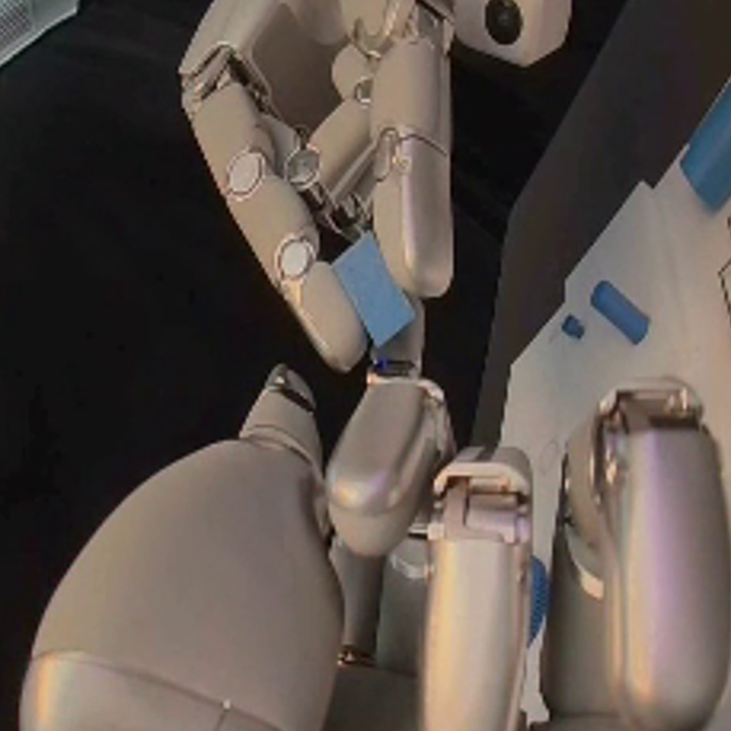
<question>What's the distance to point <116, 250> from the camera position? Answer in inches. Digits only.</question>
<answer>30.8</answer>
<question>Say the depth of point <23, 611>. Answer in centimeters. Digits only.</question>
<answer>47.7</answer>
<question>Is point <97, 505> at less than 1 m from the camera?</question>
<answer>yes</answer>
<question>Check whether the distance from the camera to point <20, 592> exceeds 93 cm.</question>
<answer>no</answer>
